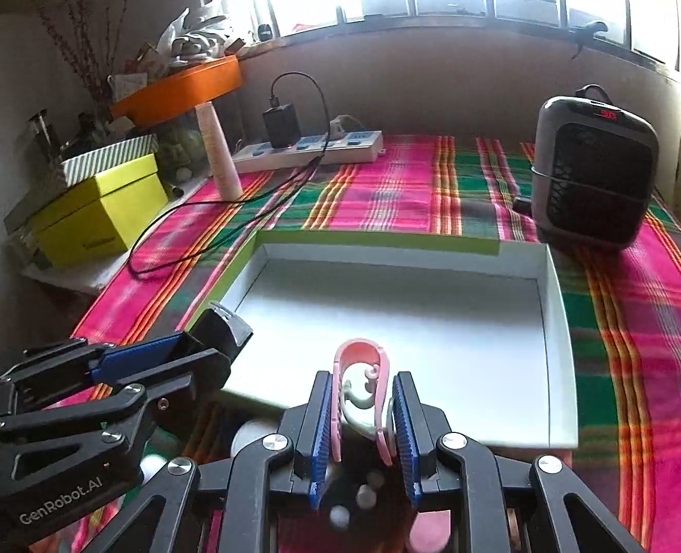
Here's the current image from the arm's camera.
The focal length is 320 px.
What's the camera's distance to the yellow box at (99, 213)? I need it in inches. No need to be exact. approx. 14 inches
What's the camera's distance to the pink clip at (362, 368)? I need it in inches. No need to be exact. approx. 5 inches
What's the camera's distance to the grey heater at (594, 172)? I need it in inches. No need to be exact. approx. 7 inches
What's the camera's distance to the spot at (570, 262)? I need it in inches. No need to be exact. approx. 9 inches
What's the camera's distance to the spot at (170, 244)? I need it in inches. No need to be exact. approx. 15 inches
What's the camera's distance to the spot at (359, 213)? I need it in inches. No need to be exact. approx. 13 inches
